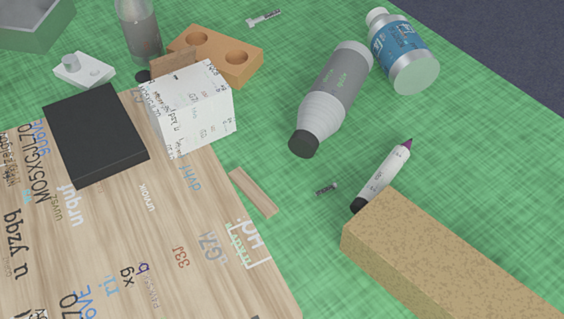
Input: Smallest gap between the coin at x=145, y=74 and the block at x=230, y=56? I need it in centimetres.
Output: Around 2.8 centimeters
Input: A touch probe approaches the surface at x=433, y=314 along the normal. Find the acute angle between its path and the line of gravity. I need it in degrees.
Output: Around 90°
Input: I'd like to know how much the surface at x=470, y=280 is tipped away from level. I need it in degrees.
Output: Around 0°
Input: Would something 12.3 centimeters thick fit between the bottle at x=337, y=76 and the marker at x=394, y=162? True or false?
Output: False
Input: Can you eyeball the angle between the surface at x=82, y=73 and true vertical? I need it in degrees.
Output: Around 89°
